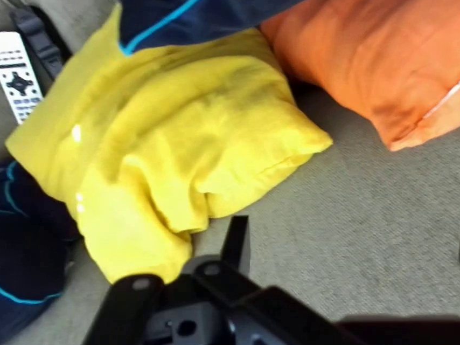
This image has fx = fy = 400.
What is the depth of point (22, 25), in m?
0.595
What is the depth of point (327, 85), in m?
0.451
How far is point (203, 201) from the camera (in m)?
0.479
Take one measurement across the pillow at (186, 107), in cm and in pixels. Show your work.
Real span: about 35.2 cm
Endpoints: (68, 209), (265, 40)
Span in pixels = sqrt((265 - 68)^2 + (209 - 40)^2) = 260 px
